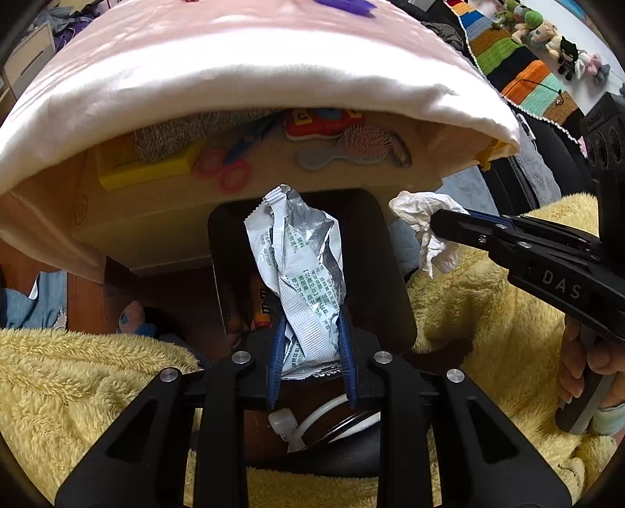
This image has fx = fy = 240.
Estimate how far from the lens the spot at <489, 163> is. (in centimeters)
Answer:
approximately 21.5 cm
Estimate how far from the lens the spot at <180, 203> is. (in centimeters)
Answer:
approximately 21.6 cm
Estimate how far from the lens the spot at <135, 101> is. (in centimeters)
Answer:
approximately 7.7 cm
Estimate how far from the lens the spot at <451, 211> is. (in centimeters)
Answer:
approximately 13.1 cm
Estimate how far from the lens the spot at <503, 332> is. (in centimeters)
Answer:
approximately 19.5 cm
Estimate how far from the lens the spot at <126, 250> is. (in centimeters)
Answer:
approximately 26.9 cm
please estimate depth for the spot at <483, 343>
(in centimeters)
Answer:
approximately 21.5 cm
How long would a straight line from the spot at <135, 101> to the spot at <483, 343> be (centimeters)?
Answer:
approximately 36.8 cm
